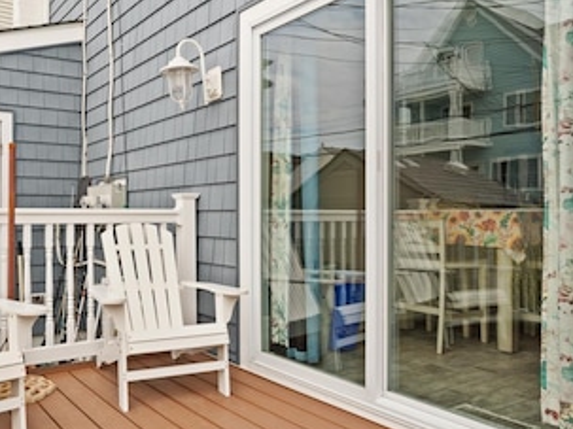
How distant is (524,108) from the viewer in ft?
7.11

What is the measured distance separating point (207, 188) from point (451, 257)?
1.87 metres

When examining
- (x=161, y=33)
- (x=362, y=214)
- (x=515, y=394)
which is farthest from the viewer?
(x=161, y=33)

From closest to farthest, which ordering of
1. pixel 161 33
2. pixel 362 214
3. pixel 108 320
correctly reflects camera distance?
1. pixel 362 214
2. pixel 108 320
3. pixel 161 33

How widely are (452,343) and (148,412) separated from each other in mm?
1410

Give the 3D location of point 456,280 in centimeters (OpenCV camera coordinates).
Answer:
(68, 27, 244)

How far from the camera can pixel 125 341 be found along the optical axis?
269 cm

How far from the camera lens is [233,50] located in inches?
141

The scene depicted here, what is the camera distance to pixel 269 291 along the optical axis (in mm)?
3333

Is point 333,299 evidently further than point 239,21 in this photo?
No

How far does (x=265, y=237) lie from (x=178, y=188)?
1.14 metres

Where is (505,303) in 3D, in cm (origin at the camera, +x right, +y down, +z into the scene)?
(81, 34, 229)

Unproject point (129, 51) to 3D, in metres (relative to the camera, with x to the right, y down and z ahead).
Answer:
(-1.41, -1.45, 5.01)

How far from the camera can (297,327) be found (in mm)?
3128

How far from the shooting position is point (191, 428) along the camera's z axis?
247cm

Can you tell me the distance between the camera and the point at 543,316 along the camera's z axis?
2121 mm

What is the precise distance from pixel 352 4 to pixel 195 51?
1.55 metres

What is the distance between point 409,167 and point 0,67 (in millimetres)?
4522

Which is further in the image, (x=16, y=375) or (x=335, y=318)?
(x=335, y=318)

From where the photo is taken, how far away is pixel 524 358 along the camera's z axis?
2.22m

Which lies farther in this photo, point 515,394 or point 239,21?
point 239,21

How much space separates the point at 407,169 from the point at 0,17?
8338 mm

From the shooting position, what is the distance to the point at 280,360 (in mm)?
3207
